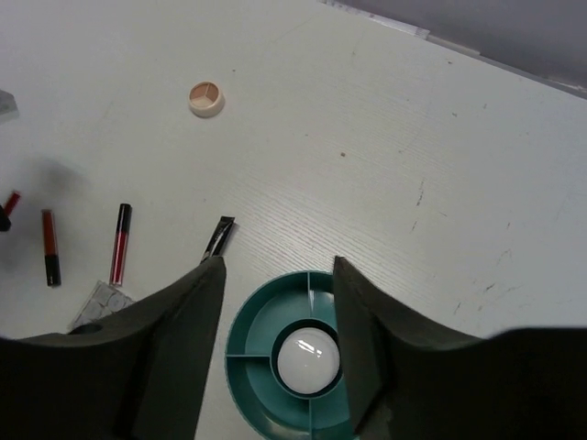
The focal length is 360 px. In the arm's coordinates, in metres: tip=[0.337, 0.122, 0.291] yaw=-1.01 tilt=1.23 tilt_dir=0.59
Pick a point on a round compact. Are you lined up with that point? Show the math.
Round compact: pixel (206, 98)
Going straight down, the gripper lands at: (305, 315)
Error right in the picture ~ -0.137 m
Error up in the picture ~ 0.295 m
Picture right, in the arm's axes = (cos(yaw), sin(yaw)) = (cos(-1.01), sin(-1.01)) = (0.532, -0.847)
Picture up, in the arm's axes = (-sin(yaw), cos(yaw)) = (0.847, 0.532)
Move = error right * picture right + error up * picture up = -0.137 * (0.532, -0.847) + 0.295 * (0.847, 0.532) = (0.177, 0.273) m
Target = tip + move = (0.337, 0.122) + (0.177, 0.273) = (0.514, 0.395) m
Distance to move = sqrt(0.177**2 + 0.273**2) = 0.325 m
Lined up (within 0.02 m)? 0.325 >= 0.02, so no
